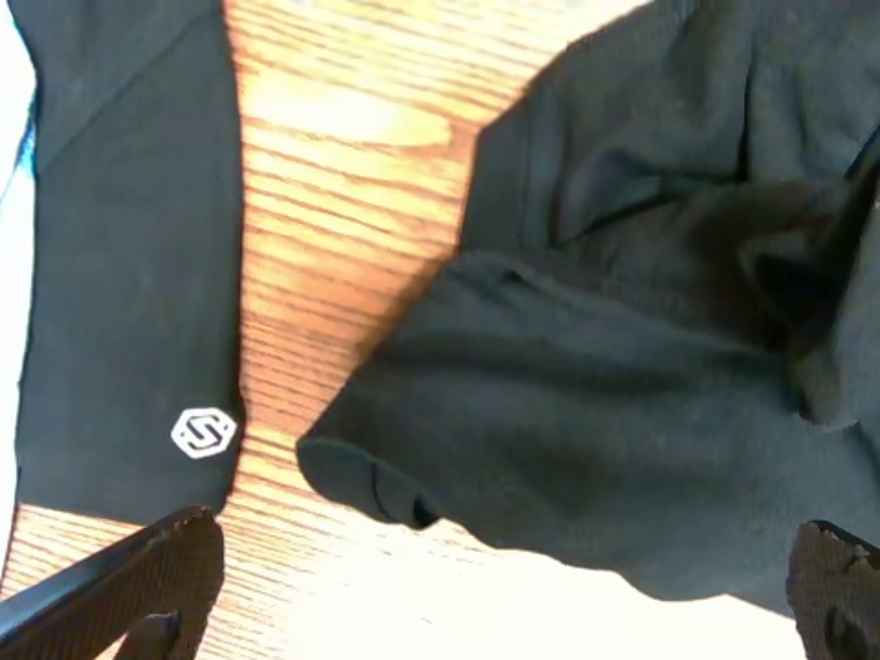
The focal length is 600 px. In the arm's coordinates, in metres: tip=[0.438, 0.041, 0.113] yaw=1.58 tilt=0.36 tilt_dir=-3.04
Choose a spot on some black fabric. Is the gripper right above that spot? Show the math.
Black fabric: pixel (138, 176)
Spot straight below the gripper: (520, 399)
Gap right in the picture ~ -0.133 m
Gap up in the picture ~ 0.076 m
Picture right, in the arm's axes = (cos(yaw), sin(yaw)) = (cos(1.58), sin(1.58)) = (-0.009, 1.000)
Picture up, in the arm's axes = (-sin(yaw), cos(yaw)) = (-1.000, -0.009)
Move = gap right * picture right + gap up * picture up = -0.133 * (-0.009, 1.000) + 0.076 * (-1.000, -0.009) = (-0.075, -0.134) m
New position = tip + move = (0.438, 0.041) + (-0.075, -0.134) = (0.363, -0.093) m
Length of the move = sqrt((-0.075)**2 + (-0.134)**2) = 0.154 m
Lined up (within 0.02 m)? 0.154 >= 0.02, so no
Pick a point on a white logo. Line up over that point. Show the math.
White logo: pixel (204, 429)
Spot straight below the gripper: (520, 399)
Gap right in the picture ~ -0.110 m
Gap up in the picture ~ -0.012 m
Picture right, in the arm's axes = (cos(yaw), sin(yaw)) = (cos(1.58), sin(1.58)) = (-0.009, 1.000)
Picture up, in the arm's axes = (-sin(yaw), cos(yaw)) = (-1.000, -0.009)
Move = gap right * picture right + gap up * picture up = -0.110 * (-0.009, 1.000) + (-0.012) * (-1.000, -0.009) = (0.013, -0.110) m
New position = tip + move = (0.438, 0.041) + (0.013, -0.110) = (0.451, -0.069) m
Length of the move = sqrt(0.013**2 + (-0.110)**2) = 0.111 m
Already lined up (within 0.02 m)? 0.111 >= 0.02, so no
